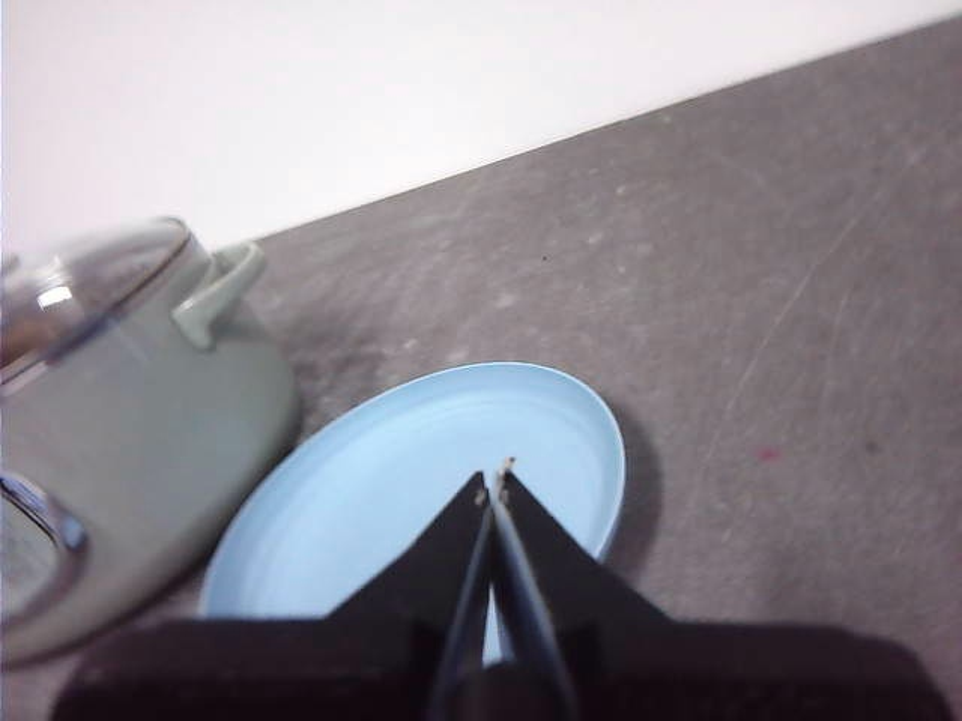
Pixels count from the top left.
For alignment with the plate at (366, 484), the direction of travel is left.
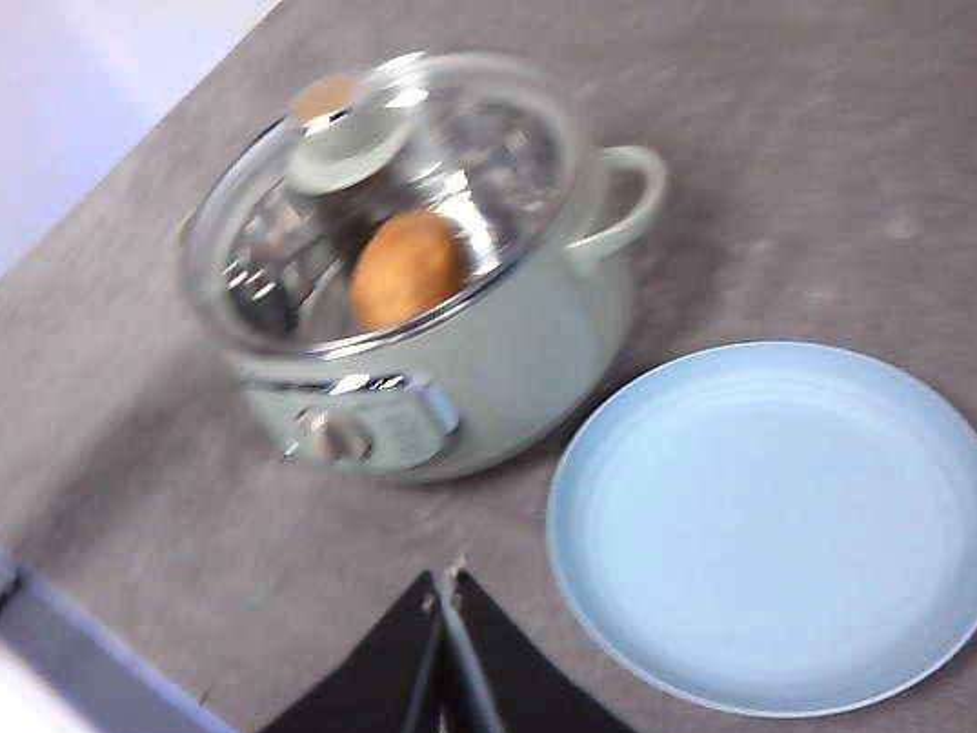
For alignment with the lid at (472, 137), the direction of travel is right.
